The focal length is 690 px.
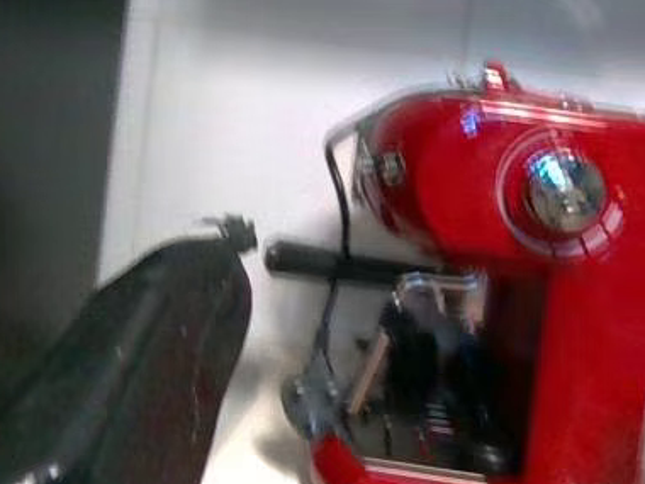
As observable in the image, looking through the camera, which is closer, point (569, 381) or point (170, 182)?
point (569, 381)

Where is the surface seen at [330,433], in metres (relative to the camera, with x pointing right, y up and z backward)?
(0.006, -0.125, -0.468)

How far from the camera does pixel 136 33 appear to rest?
0.64 meters

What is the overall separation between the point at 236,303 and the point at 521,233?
32.4 cm

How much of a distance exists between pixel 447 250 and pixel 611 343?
0.364ft

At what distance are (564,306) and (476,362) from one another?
156 millimetres

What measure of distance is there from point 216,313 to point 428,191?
323mm

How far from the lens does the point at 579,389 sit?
1.319 feet

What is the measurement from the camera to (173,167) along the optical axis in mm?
651

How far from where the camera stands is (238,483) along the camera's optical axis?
0.49m

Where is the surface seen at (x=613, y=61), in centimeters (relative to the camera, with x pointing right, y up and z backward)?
(26.6, 16.4, -59.6)

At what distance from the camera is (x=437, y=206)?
1.314 feet

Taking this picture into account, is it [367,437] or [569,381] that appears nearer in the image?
[569,381]

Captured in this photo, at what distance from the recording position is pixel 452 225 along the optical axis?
40.0cm

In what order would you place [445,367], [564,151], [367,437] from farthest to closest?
[445,367], [367,437], [564,151]

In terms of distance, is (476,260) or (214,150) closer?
(476,260)

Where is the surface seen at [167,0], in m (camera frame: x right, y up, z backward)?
(-0.141, 0.220, -0.634)

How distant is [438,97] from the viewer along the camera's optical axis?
1.371ft

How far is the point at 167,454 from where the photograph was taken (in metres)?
0.07

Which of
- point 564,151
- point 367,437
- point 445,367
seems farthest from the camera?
point 445,367

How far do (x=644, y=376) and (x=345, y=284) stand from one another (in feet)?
0.68

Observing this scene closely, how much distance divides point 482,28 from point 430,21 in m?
0.05

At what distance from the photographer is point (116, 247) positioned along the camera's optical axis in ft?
2.17
